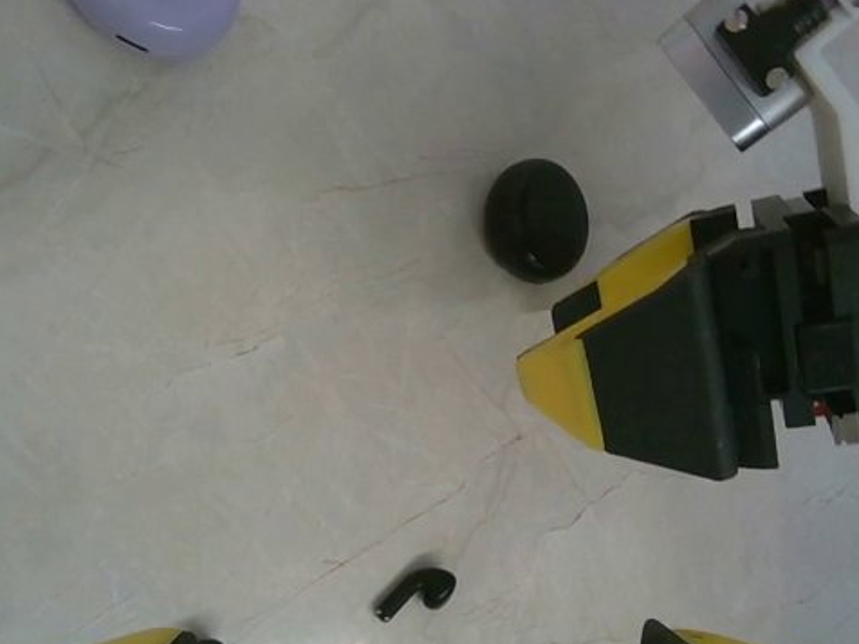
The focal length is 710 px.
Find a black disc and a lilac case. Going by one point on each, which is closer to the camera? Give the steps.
Black disc: pixel (538, 208), depth ≈ 28.1 cm
Lilac case: pixel (168, 9), depth ≈ 18.9 cm
Comparison: 18.9 < 28.1
Answer: lilac case
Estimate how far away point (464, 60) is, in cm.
27.8
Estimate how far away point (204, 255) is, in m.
0.214
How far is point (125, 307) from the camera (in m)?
0.200
